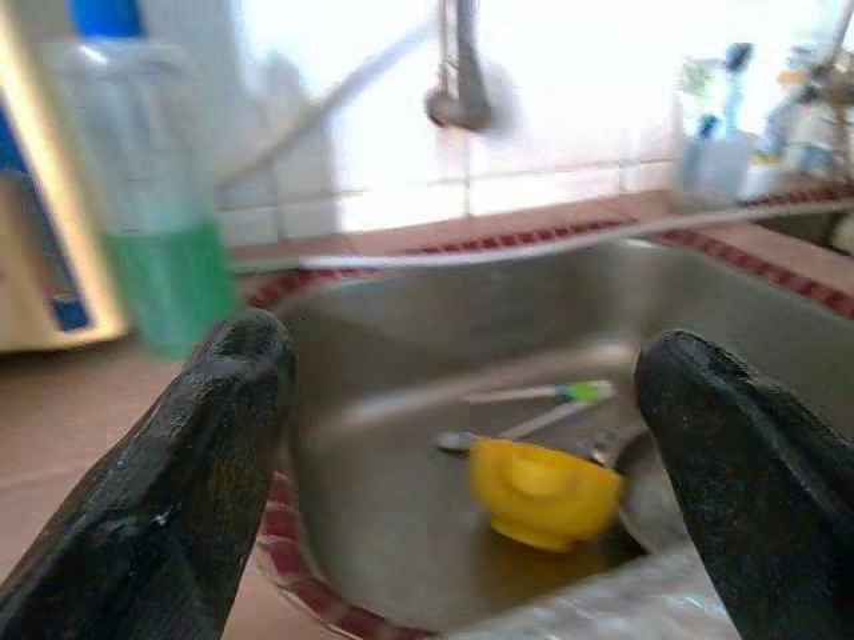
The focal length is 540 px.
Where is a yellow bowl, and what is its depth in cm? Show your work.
Pixel: (550, 499)
Endpoints: (470, 477), (612, 517)
Apparent span = sqrt((612 - 470)**2 + (517 - 477)**2) = 148 px
True span ~ 10.1 cm
Depth = focal length * true span / apparent span = 540 * 10.1 / 148 = 36.9 cm
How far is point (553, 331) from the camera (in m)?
0.532
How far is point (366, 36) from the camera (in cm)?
44.3
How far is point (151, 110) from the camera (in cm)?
25.9
